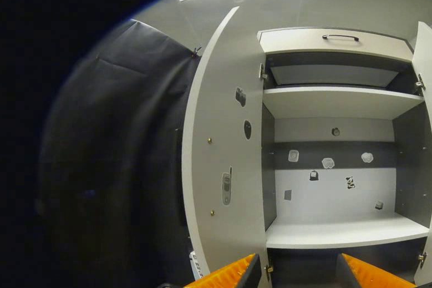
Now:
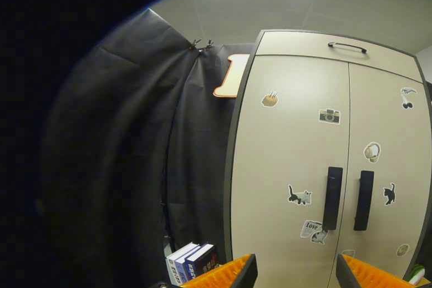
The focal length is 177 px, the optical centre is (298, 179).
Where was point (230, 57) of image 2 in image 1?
hidden
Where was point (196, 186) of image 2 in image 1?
hidden
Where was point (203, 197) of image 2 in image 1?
hidden
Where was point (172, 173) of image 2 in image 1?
hidden
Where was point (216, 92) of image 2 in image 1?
hidden
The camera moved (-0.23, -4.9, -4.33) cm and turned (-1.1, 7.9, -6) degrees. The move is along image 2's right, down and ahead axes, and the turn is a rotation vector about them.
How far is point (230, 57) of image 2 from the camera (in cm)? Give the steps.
In image 1: hidden, so can't triangulate
Depth ≈ 65.9 cm
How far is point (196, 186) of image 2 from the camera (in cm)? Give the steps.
In image 1: hidden, so can't triangulate
Depth ≈ 71.2 cm
